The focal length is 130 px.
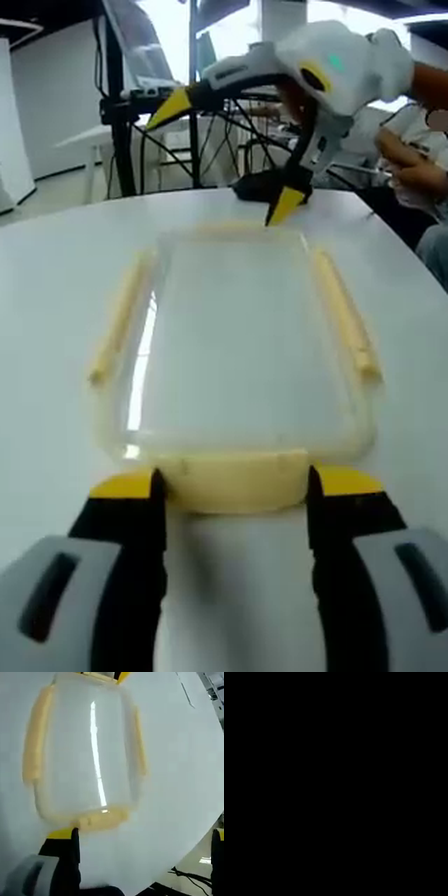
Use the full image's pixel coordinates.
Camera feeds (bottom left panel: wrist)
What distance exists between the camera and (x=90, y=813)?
144mm

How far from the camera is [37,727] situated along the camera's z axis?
4.58 inches

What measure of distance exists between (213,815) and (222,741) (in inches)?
21.51

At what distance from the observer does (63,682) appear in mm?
137

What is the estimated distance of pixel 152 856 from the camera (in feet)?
0.587

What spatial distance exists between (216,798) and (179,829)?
27.1 cm

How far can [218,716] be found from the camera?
4.536 ft

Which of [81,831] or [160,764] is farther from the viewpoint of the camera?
[160,764]

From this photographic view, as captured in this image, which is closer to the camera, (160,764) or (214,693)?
(160,764)

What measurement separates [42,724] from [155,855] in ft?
0.786

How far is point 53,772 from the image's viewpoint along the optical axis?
12.9 cm

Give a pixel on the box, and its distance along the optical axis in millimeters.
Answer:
[89, 744], 153 millimeters

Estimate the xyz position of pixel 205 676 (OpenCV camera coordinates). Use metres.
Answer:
(1.648, -2.125, 1.381)

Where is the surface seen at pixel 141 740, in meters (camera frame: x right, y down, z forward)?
(0.042, -0.065, 0.181)

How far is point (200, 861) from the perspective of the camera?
1.585 meters

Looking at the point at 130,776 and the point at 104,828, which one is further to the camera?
the point at 130,776

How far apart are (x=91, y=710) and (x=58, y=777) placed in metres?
0.098

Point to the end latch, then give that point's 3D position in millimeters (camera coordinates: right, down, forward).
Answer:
(98, 820), at (-17, 42, 147)

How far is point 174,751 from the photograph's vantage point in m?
0.242
